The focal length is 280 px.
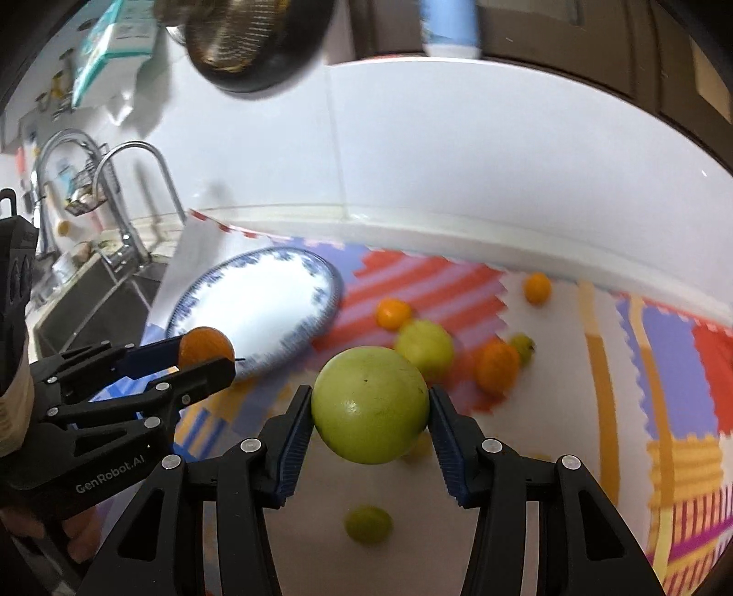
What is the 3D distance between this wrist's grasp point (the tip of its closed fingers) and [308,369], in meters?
0.132

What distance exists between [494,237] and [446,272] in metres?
0.072

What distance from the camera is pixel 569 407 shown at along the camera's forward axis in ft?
0.625

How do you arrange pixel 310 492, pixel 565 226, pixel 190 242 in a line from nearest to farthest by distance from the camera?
pixel 310 492, pixel 565 226, pixel 190 242

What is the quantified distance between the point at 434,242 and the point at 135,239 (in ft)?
1.978

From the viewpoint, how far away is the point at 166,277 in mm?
325

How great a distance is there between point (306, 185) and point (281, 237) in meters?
0.090

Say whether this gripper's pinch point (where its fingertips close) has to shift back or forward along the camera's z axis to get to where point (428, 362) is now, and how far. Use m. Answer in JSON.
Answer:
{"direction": "forward", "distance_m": 0.074}

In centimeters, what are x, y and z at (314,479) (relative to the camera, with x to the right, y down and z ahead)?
(-4.0, 11.8, 17.6)

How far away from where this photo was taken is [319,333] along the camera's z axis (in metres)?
0.275

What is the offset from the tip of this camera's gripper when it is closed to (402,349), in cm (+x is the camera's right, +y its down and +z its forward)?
(2.3, -1.1, 8.1)

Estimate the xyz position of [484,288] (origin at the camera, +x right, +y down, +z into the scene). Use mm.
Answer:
(129, -31, 302)

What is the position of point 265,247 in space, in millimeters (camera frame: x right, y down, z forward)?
(-154, -100, 385)

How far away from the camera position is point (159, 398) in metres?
0.094

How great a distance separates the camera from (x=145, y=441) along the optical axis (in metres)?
0.071

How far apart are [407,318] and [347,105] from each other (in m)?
0.242

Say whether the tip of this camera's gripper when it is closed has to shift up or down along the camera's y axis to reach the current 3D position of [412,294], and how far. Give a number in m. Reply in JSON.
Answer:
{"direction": "up", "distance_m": 0.059}

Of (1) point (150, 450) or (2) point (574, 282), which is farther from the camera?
(2) point (574, 282)

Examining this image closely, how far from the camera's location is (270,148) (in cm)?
31.4

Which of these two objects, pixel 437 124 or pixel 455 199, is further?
pixel 455 199

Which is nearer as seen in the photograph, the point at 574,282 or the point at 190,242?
the point at 574,282

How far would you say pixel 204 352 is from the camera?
141 mm

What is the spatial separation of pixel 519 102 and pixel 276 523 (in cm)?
41.3

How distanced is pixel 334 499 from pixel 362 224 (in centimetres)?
30.2

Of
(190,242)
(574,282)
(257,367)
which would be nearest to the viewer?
(257,367)

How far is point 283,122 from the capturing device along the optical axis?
0.923ft

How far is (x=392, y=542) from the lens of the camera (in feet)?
0.460
